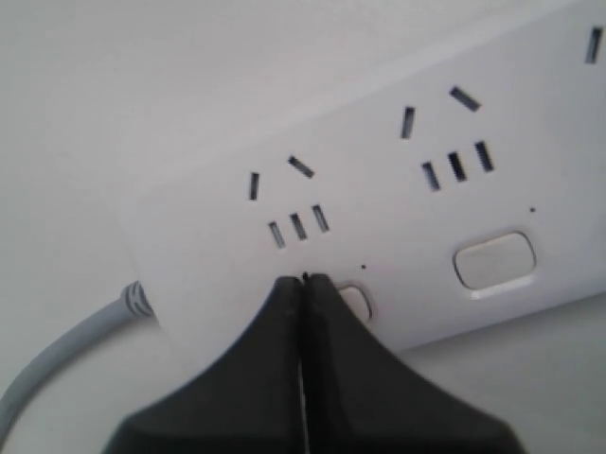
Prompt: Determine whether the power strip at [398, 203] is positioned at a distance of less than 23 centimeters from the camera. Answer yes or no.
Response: Yes

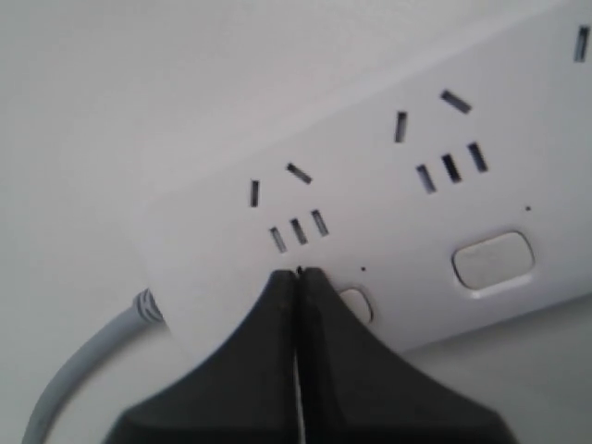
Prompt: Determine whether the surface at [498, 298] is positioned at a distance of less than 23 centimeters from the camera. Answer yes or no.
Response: Yes

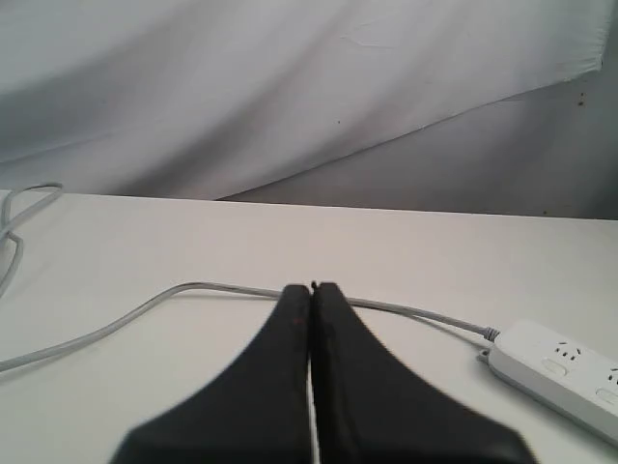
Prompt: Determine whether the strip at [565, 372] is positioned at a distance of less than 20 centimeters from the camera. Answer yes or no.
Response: No

